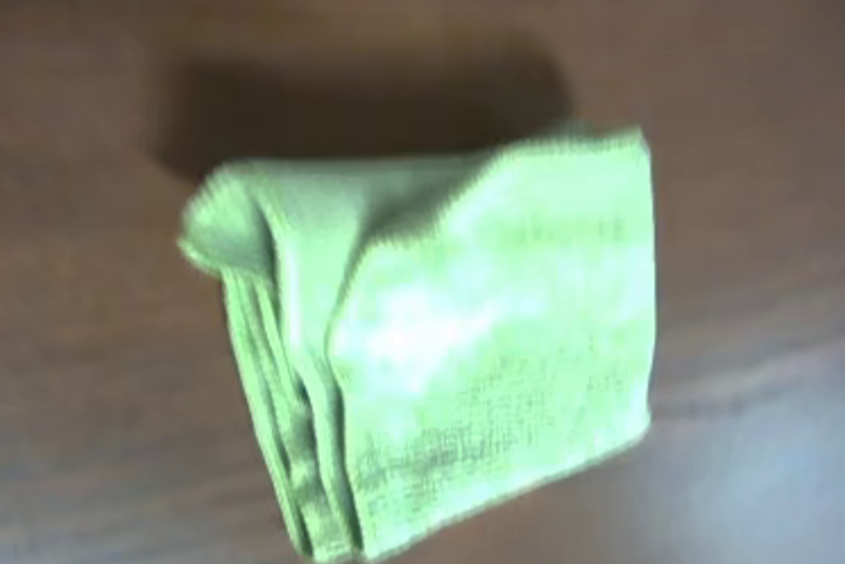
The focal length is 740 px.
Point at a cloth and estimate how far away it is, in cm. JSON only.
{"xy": [438, 277], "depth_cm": 20.9}
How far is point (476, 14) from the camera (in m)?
0.258
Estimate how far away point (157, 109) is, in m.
0.216
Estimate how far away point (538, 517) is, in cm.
30.0
